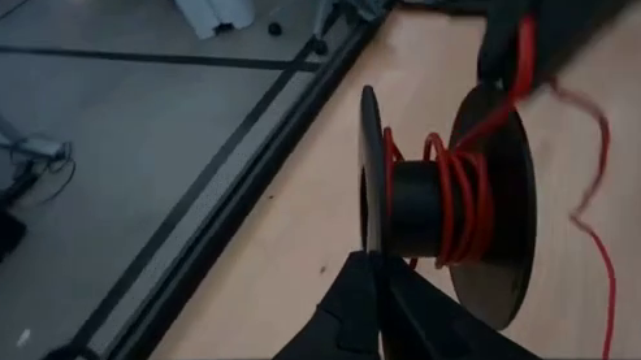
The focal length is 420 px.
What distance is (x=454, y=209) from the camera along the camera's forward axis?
4.43 inches

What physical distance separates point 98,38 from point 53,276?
2009 mm

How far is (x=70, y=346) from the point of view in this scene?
1.286 m

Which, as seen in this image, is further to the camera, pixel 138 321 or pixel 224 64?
pixel 224 64

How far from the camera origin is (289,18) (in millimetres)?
2314

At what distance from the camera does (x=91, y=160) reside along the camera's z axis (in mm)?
1991

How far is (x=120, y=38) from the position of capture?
2.859m

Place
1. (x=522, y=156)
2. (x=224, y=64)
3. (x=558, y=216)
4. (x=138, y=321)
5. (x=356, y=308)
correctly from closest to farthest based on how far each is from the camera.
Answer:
(x=356, y=308), (x=522, y=156), (x=558, y=216), (x=138, y=321), (x=224, y=64)

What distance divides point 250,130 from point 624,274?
1.622 m

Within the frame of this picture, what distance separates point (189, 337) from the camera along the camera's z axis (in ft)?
0.966

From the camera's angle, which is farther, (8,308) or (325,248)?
(8,308)

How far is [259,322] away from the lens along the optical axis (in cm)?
28.4

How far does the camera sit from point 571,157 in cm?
29.5

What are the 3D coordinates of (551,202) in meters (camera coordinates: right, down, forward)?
(0.158, 0.015, 0.277)

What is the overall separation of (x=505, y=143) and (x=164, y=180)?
1.749m

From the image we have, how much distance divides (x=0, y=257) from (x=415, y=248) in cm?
203.0

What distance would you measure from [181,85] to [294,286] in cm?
209.8

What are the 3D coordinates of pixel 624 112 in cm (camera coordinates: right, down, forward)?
(23.1, -5.2, 30.7)

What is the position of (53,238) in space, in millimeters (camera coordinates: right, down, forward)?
(-1047, 233, 1695)

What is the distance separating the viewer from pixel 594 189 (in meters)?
0.273

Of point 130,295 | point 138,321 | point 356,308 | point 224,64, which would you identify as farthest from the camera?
point 224,64

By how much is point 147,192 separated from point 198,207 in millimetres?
289

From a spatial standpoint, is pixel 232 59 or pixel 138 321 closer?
pixel 138 321
